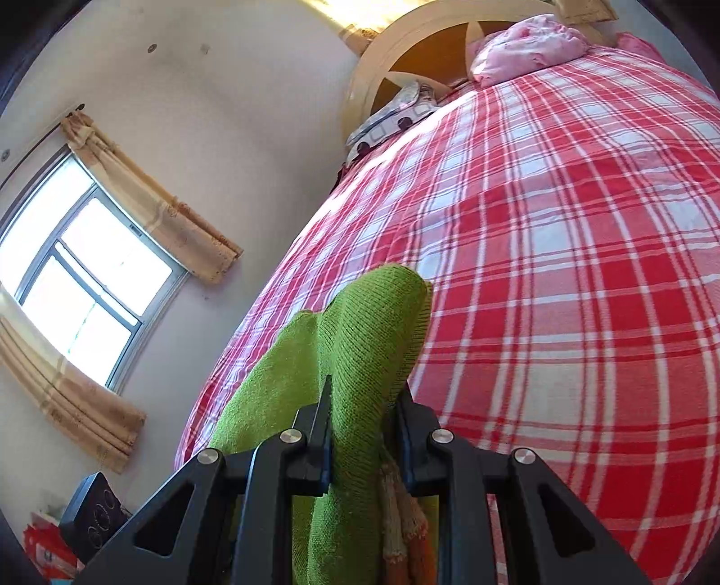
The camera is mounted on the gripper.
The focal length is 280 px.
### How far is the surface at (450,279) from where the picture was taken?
It's 0.302 metres away.

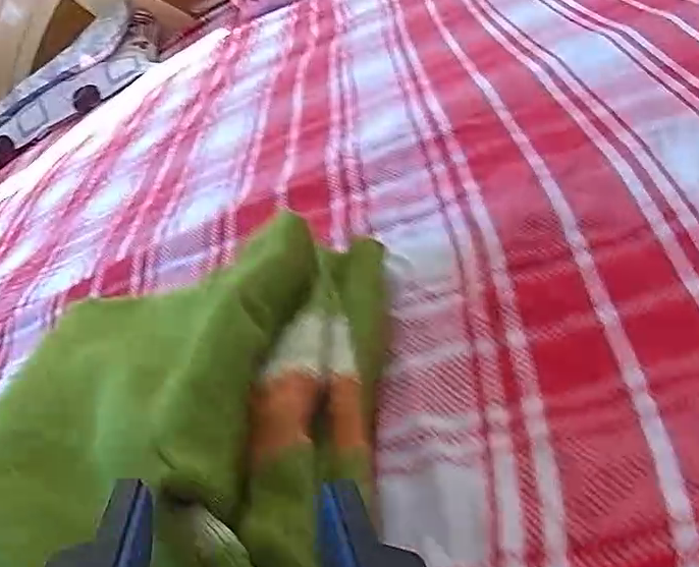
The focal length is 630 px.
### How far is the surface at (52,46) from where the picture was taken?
It's 1.624 metres away.

